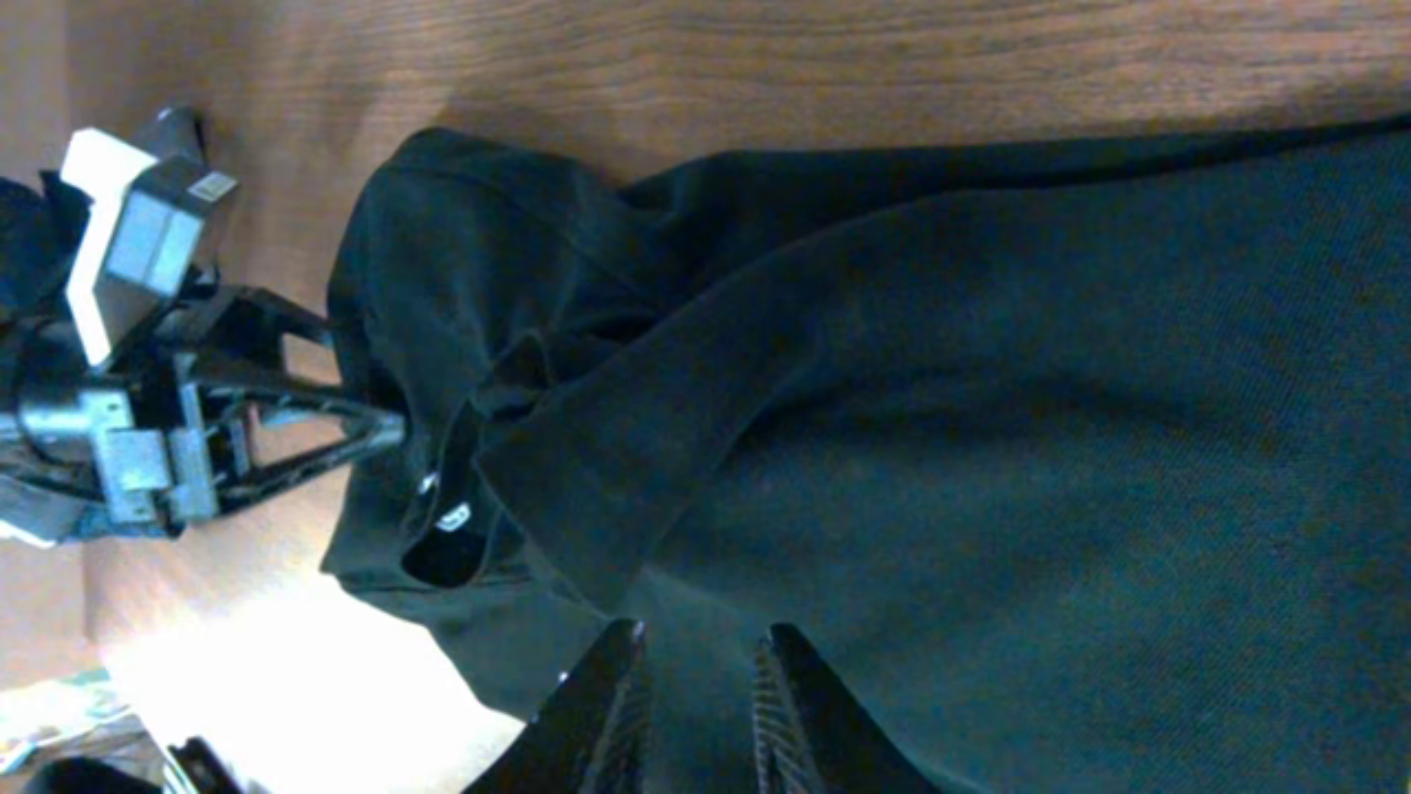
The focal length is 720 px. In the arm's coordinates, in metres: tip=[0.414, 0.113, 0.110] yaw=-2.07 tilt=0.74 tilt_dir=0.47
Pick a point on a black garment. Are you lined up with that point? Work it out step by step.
Black garment: at (949, 404)
Going straight down, the gripper lands at: (966, 517)
Error right in the image ≈ -0.006 m
Error up in the image ≈ 0.029 m
Image right, in the arm's axes = (cos(yaw), sin(yaw)) = (cos(-2.07), sin(-2.07)) = (-0.479, -0.878)
Image up, in the arm's axes = (-sin(yaw), cos(yaw)) = (0.878, -0.479)
Move = error right × image right + error up × image up = -0.006 × (-0.479, -0.878) + 0.029 × (0.878, -0.479) = (0.028, -0.009) m
New position = tip + move = (0.414, 0.113) + (0.028, -0.009) = (0.442, 0.104) m
Distance to move = √(0.028² + (-0.009)²) = 0.029 m
Lined up (within 0.02 m)? 0.029 ≥ 0.02, so no
